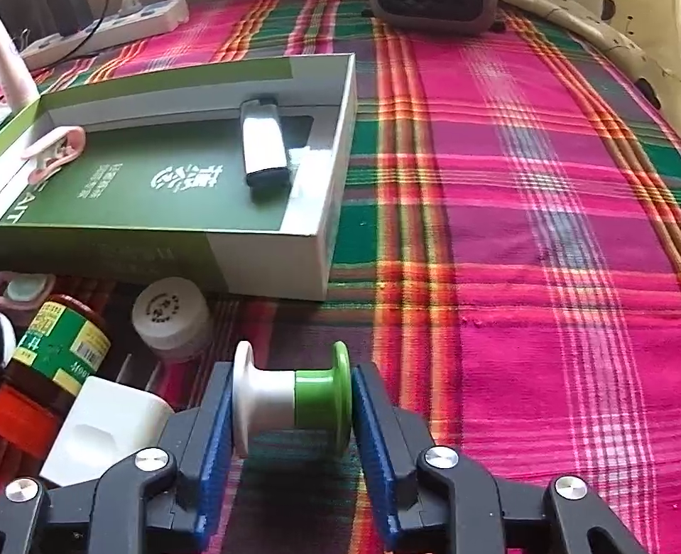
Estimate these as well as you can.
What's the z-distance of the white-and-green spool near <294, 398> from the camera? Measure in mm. Approximately 112mm
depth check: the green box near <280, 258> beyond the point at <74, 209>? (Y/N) N
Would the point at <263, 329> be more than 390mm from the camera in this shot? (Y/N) N
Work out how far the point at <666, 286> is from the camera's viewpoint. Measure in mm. Approximately 156mm
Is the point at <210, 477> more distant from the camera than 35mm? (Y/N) Y
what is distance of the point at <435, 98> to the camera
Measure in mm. Approximately 259mm
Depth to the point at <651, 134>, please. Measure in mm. Approximately 234mm
